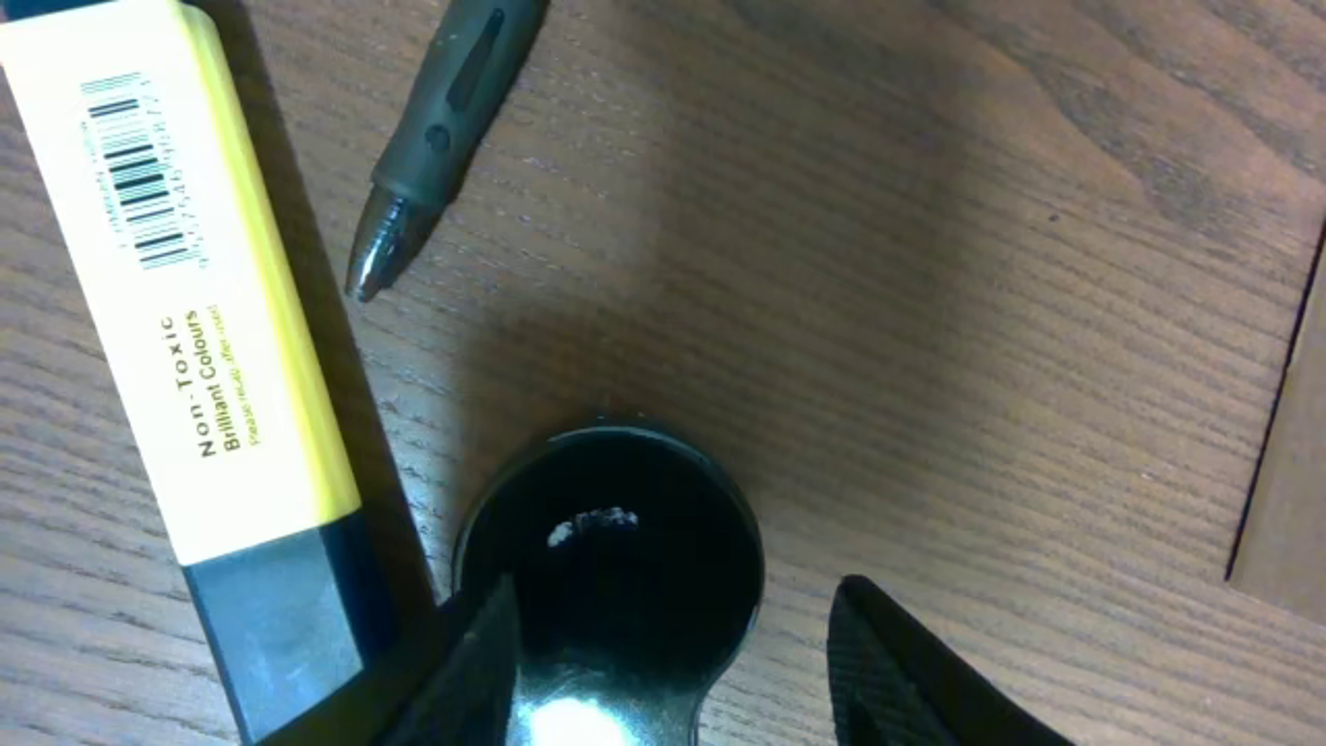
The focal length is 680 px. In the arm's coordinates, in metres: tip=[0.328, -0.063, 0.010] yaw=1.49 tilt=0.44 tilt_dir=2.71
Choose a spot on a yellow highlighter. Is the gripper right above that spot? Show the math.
Yellow highlighter: at (117, 73)
Where the gripper would land: (656, 599)
Gap right in the image ≈ -0.072 m
Gap up in the image ≈ 0.072 m
Image right, in the arm's axes = (cos(yaw), sin(yaw)) = (cos(1.49), sin(1.49)) = (0.081, 0.997)
Image up, in the arm's axes = (-sin(yaw), cos(yaw)) = (-0.997, 0.081)
Move = gap right · image right + gap up · image up = -0.072 · (0.081, 0.997) + 0.072 · (-0.997, 0.081) = (-0.078, -0.066) m
Target = tip + move = (0.328, -0.063) + (-0.078, -0.066) = (0.250, -0.129) m
Length of the move = √((-0.078)² + (-0.066)²) = 0.102 m
Lined up (within 0.02 m)? 0.102 ≥ 0.02, so no
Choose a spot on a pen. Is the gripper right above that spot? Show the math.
Pen: at (481, 44)
Where the gripper would land: (656, 599)
Gap right in the image ≈ -0.027 m
Gap up in the image ≈ 0.082 m
Image right, in the arm's axes = (cos(yaw), sin(yaw)) = (cos(1.49), sin(1.49)) = (0.081, 0.997)
Image up, in the arm's axes = (-sin(yaw), cos(yaw)) = (-0.997, 0.081)
Move = gap right · image right + gap up · image up = -0.027 · (0.081, 0.997) + 0.082 · (-0.997, 0.081) = (-0.084, -0.020) m
Target = tip + move = (0.328, -0.063) + (-0.084, -0.020) = (0.244, -0.083) m
Length of the move = √((-0.084)² + (-0.020)²) = 0.086 m
Lined up (within 0.02 m)? 0.086 ≥ 0.02, so no
